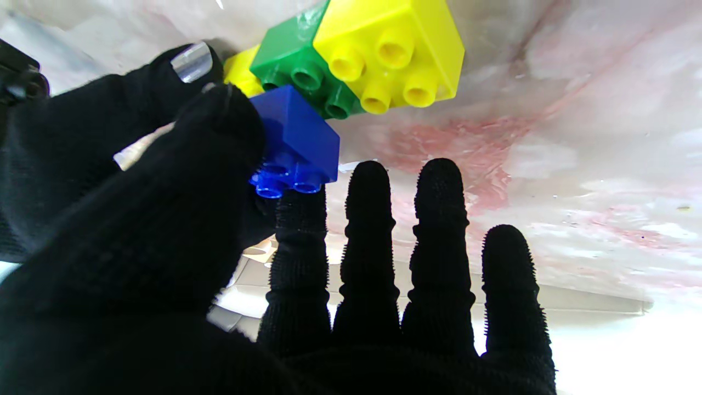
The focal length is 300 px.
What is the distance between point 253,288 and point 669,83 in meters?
0.685

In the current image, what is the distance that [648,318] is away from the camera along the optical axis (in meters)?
0.338

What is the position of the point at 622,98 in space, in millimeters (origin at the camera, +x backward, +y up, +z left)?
(-97, 34, -88)

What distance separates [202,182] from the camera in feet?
0.199

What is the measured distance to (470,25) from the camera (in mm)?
88

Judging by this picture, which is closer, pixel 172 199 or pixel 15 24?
pixel 172 199

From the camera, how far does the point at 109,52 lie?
148mm

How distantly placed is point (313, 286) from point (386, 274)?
0.033 metres

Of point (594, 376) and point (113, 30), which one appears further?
point (594, 376)

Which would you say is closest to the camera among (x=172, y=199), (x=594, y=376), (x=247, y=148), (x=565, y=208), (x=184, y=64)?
(x=172, y=199)

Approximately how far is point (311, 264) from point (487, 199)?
12.5 centimetres

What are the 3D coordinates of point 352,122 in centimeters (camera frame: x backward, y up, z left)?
(-15.3, 4.1, 0.1)

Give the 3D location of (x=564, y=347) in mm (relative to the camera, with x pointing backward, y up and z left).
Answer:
(-376, -184, -265)

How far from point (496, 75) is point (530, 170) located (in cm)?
7.0

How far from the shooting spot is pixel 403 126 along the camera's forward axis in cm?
14.4

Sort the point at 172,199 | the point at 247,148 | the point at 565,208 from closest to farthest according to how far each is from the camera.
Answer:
1. the point at 172,199
2. the point at 247,148
3. the point at 565,208

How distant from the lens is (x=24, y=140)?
0.306 feet

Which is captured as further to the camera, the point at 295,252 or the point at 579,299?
the point at 579,299

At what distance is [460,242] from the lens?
0.128m

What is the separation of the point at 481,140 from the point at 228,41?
11.7 centimetres

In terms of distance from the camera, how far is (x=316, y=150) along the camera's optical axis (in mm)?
108

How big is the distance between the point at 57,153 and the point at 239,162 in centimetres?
7.5

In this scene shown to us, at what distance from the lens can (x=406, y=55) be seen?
7.3cm
